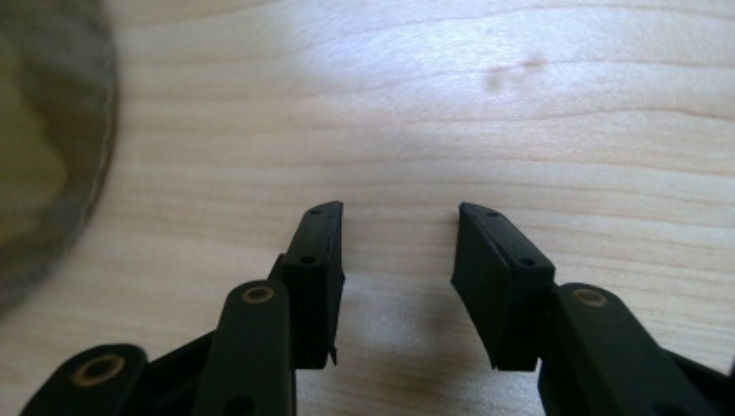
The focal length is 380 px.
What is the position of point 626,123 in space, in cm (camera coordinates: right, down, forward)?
(7.6, -2.5, 10.9)

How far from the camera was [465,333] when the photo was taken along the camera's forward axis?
0.116 meters

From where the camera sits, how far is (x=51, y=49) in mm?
121

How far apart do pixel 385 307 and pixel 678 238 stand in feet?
0.292

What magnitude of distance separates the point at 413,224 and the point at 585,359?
0.211 ft

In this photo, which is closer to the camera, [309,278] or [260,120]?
[309,278]

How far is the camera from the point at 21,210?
12.4cm

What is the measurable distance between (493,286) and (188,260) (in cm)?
9.3

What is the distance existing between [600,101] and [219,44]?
0.384ft

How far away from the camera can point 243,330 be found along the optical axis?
2.38 inches

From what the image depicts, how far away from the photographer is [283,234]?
0.118 meters

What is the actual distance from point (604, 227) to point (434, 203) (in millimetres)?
51

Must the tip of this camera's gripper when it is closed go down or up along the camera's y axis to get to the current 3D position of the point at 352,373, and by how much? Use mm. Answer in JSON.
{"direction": "down", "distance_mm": 44}

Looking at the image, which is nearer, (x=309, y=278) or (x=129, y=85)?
(x=309, y=278)

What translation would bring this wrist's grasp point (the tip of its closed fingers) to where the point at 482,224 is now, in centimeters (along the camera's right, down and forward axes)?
(1.7, -0.5, -2.8)

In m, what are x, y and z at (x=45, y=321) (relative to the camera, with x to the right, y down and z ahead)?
(-0.107, 0.038, 0.125)

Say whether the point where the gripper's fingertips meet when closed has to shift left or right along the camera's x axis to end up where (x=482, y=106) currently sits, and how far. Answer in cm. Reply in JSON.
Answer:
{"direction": "right", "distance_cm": 2.6}

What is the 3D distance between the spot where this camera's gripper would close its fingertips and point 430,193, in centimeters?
1.7

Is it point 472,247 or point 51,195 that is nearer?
point 472,247

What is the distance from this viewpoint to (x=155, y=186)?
119mm

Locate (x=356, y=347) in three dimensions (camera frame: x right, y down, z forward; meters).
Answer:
(-0.003, 0.043, 0.118)

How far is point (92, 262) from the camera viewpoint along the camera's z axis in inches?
4.81

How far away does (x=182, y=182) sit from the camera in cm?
11.9

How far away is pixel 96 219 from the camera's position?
122 mm

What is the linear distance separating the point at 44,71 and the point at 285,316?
0.410 feet
